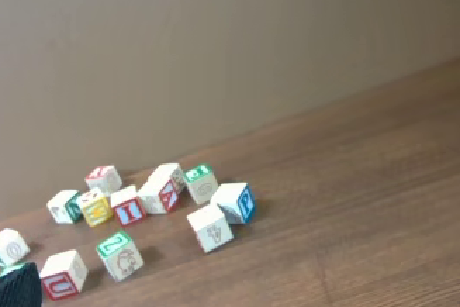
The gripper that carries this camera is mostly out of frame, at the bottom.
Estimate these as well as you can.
**Question:** I need to center on the green-and-white cube seen at (x=199, y=176). Shift left or right?
**Answer:** Left.

**Question:** Figure out whether the baseball cube seen at (x=117, y=251) lies left or right of the hand.
**Answer:** Left.

**Question:** How far should the end effector advance along its axis to be level with the green-and-white cube seen at (x=199, y=176)? Roughly is fine.
**Answer:** Approximately 36 centimeters.

**Question:** Would the hand remain short of the baseball cube seen at (x=117, y=251) following a 51 centimeters forward move along its axis?
**Answer:** No.

